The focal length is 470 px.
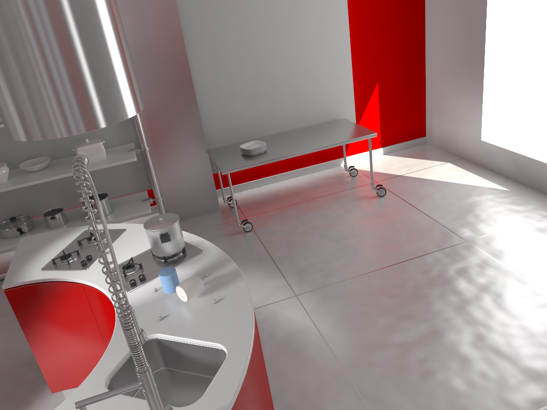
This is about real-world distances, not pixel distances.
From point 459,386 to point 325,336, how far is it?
86 centimetres

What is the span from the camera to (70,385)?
2859mm

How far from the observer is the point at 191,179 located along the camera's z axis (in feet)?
16.0

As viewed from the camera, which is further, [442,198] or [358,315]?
[442,198]

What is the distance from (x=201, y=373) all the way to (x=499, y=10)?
14.4ft

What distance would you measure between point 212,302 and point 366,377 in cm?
116

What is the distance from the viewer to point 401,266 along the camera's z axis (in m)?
3.69

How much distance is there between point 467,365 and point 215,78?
335 cm

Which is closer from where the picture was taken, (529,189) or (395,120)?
(529,189)

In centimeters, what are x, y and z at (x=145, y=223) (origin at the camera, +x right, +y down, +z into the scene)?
(-68, 10, 249)

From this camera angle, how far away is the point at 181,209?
4.97 metres

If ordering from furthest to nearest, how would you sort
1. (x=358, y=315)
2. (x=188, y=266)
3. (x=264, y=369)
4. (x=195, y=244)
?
(x=358, y=315), (x=195, y=244), (x=188, y=266), (x=264, y=369)

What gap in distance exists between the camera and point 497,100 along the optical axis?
492 centimetres

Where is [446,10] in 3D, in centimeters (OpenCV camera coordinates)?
(184, -207, 504)

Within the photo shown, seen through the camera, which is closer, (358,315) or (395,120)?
(358,315)

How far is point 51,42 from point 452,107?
14.9ft

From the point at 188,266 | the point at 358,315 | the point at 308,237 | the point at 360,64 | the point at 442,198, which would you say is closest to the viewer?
the point at 188,266

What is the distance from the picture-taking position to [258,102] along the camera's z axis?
4.87 metres

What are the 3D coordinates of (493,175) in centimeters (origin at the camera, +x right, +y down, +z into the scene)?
(229, -31, 492)

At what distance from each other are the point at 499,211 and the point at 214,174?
9.62 ft

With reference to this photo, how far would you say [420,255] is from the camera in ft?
12.4

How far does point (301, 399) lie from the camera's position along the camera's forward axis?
2.67m

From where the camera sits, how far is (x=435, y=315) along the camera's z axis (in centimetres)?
313
